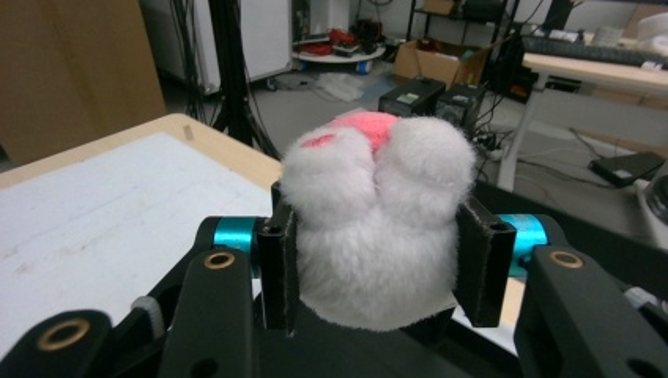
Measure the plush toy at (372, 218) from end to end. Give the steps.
Real size: about 6.3 cm
Opposite edges: (362, 327), (382, 114)
Size in pixels = sqrt((382 - 362)^2 + (327 - 114)^2) = 214 px
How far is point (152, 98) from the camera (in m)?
1.879
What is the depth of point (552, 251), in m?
0.070
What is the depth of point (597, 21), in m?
1.405
